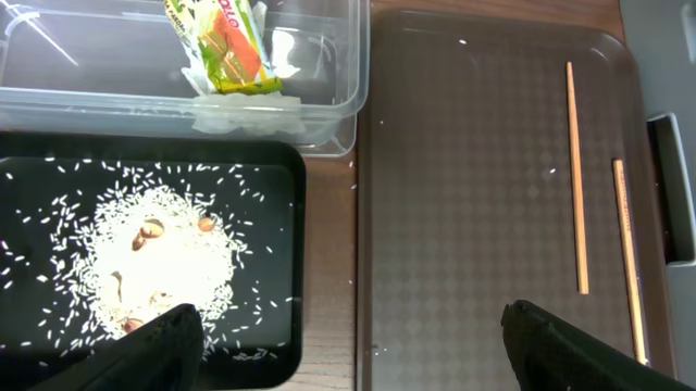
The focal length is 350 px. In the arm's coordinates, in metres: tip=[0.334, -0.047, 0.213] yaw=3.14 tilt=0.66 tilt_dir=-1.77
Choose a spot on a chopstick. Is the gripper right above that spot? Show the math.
Chopstick: at (576, 167)
Going straight down, the gripper lands at: (312, 281)
Error right in the picture ≈ 0.264 m
Error up in the picture ≈ 0.112 m
Picture right, in the arm's axes = (cos(yaw), sin(yaw)) = (cos(3.14), sin(3.14)) = (-1.000, 0.002)
Picture up, in the arm's axes = (-sin(yaw), cos(yaw)) = (-0.002, -1.000)
Move = error right · picture right + error up · picture up = 0.264 · (-1.000, 0.002) + 0.112 · (-0.002, -1.000) = (-0.264, -0.111) m
Goal = tip + move = (0.334, -0.047) + (-0.264, -0.111) = (0.070, -0.158) m
Distance to move = √((-0.264)² + (-0.111)²) = 0.286 m
Lined up (within 0.02 m)? 0.286 ≥ 0.02, so no
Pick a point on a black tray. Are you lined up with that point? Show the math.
Black tray: at (272, 168)
Going straight down, the gripper lands at: (312, 281)
Error right in the picture ≈ -0.038 m
Error up in the picture ≈ 0.099 m
Picture right, in the arm's axes = (cos(yaw), sin(yaw)) = (cos(3.14), sin(3.14)) = (-1.000, 0.002)
Picture up, in the arm's axes = (-sin(yaw), cos(yaw)) = (-0.002, -1.000)
Move = error right · picture right + error up · picture up = -0.038 · (-1.000, 0.002) + 0.099 · (-0.002, -1.000) = (0.038, -0.099) m
Goal = tip + move = (0.334, -0.047) + (0.038, -0.099) = (0.372, -0.146) m
Distance to move = √(0.038² + (-0.099)²) = 0.106 m
Lined up (within 0.02 m)? 0.106 ≥ 0.02, so no
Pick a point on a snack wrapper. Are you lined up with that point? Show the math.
Snack wrapper: at (213, 23)
Going straight down, the gripper lands at: (312, 281)
Error right in the picture ≈ -0.079 m
Error up in the picture ≈ 0.184 m
Picture right, in the arm's axes = (cos(yaw), sin(yaw)) = (cos(3.14), sin(3.14)) = (-1.000, 0.002)
Picture up, in the arm's axes = (-sin(yaw), cos(yaw)) = (-0.002, -1.000)
Move = error right · picture right + error up · picture up = -0.079 · (-1.000, 0.002) + 0.184 · (-0.002, -1.000) = (0.079, -0.184) m
Goal = tip + move = (0.334, -0.047) + (0.079, -0.184) = (0.413, -0.231) m
Distance to move = √(0.079² + (-0.184)²) = 0.200 m
Lined up (within 0.02 m)? 0.200 ≥ 0.02, so no
